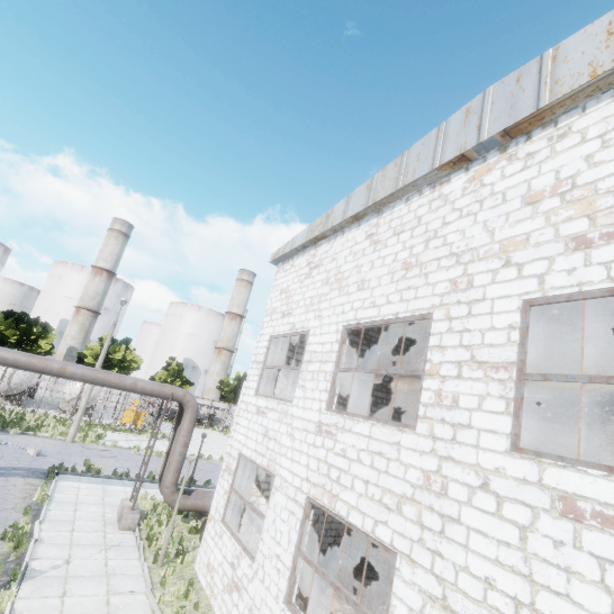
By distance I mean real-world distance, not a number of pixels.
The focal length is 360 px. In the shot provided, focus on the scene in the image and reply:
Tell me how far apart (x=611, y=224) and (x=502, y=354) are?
2.12m

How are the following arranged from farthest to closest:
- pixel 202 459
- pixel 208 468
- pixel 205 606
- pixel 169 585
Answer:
pixel 202 459, pixel 208 468, pixel 169 585, pixel 205 606

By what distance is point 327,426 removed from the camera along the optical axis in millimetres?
8091

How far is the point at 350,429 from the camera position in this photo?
740cm

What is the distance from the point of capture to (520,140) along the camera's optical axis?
6.17 m

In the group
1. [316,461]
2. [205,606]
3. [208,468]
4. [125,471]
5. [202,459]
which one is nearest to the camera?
[316,461]

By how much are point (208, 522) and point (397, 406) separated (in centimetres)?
912

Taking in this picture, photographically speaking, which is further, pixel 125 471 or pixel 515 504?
pixel 125 471

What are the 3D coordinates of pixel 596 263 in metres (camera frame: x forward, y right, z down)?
(4.44, 3.66, -0.54)

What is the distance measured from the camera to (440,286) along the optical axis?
6.60 m

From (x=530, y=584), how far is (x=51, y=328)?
194ft

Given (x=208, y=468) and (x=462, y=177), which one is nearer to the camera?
(x=462, y=177)

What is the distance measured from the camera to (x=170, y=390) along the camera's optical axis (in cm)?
1474

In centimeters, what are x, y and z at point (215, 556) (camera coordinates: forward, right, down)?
(1069, -273, 748)

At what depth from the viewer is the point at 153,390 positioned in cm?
1442

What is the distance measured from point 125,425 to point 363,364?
2907cm

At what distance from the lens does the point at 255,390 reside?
1237 cm

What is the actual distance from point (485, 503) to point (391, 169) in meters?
7.39

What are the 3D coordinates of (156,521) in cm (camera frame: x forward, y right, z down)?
(1437, -597, 858)

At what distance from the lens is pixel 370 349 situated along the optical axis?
16.1 metres

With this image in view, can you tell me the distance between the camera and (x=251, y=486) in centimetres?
1267

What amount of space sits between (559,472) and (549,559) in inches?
36.4

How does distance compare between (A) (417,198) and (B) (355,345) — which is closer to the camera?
(A) (417,198)
